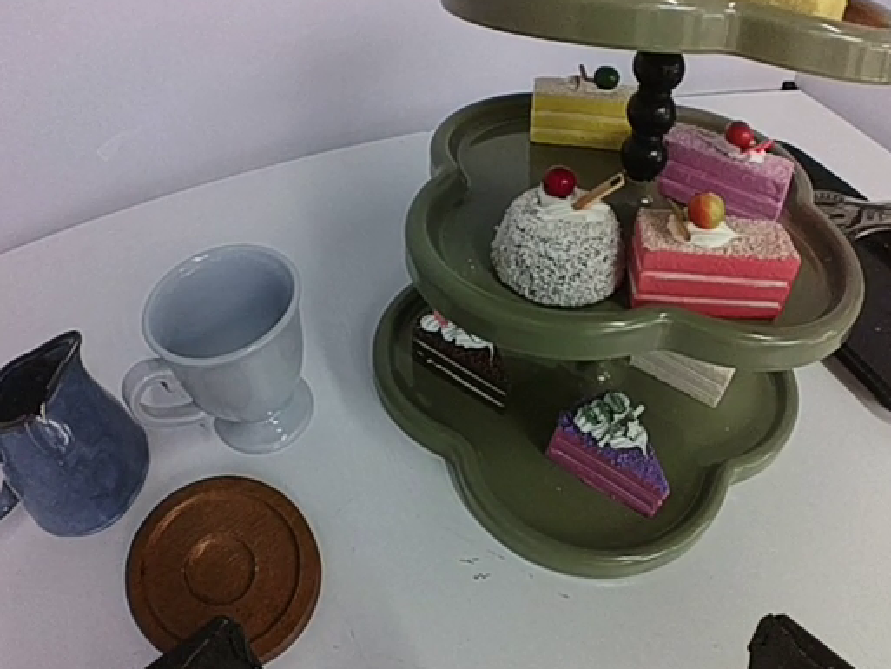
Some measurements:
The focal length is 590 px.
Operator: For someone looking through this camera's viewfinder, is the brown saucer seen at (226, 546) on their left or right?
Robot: left
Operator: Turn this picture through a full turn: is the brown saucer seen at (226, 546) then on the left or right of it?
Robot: left
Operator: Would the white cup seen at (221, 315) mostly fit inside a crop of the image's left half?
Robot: yes
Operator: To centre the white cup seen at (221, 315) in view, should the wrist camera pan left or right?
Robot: left
